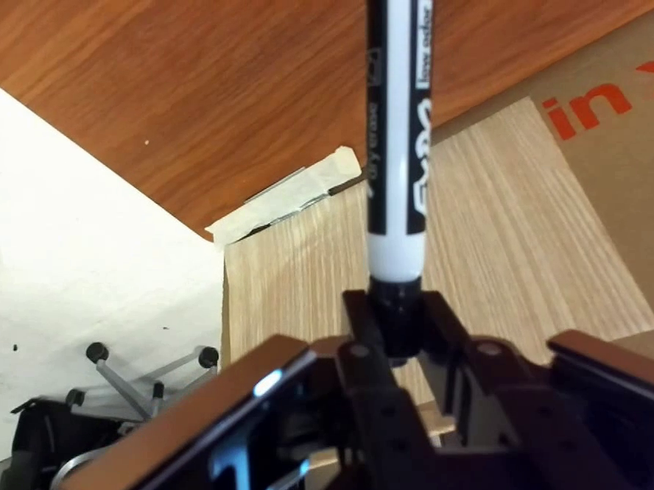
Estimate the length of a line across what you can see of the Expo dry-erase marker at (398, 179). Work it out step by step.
Real size ~ 1.7 cm
Opposite edges: (366, 179), (427, 179)
Size in the image = 427 - 366 = 61 px
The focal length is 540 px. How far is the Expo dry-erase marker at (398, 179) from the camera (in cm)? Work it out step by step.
Depth = focal length * real size / size in the image = 540 * 1.7 / 61 = 15.0 cm
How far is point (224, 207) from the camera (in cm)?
34.8
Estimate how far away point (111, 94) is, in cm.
28.2
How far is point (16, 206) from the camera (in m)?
1.255
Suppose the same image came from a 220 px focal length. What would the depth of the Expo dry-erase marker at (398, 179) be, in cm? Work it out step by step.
Depth = focal length * real size / size in the image = 220 * 1.7 / 61 = 6.1 cm
